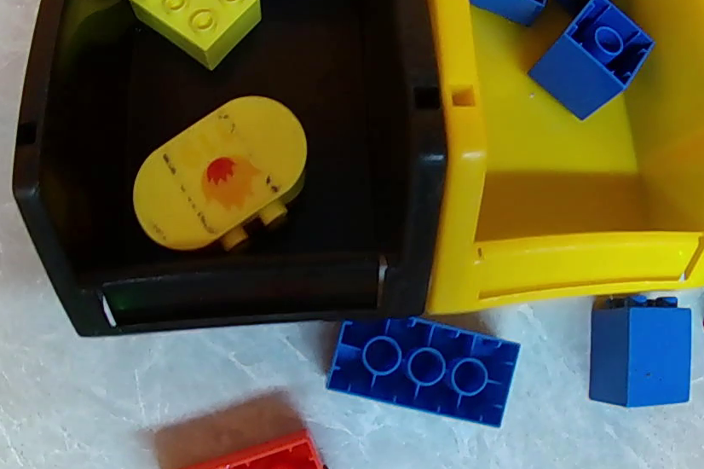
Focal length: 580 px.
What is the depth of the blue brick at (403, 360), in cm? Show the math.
Physical span ≈ 6.4 cm
Endpoints: (338, 345), (510, 385)
Span in the image = √((510 − 338)² + (385 − 345)²) = 177 px
Depth = focal length × physical span ÷ span in the image = 580 × 6.4 ÷ 177 = 21.0 cm
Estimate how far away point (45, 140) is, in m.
0.134
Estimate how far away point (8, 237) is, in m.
0.201
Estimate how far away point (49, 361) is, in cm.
19.9
